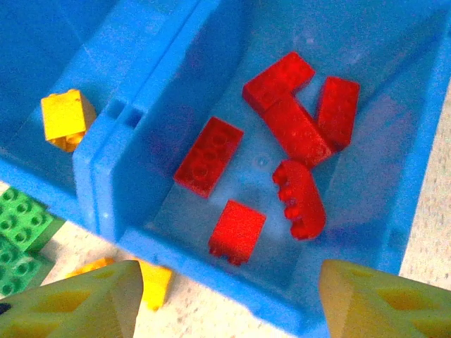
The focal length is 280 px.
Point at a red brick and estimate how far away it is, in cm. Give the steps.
Location: (211, 155)
Edges: (190, 189), (228, 124)
Apparent span = √((228 − 190)² + (189 − 124)²) = 75 px
True span ≈ 6.4 cm
Depth = focal length × true span / apparent span = 280 × 6.4 / 75 = 23.9 cm
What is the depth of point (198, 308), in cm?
22.0
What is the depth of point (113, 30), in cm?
28.5
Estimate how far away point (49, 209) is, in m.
0.18
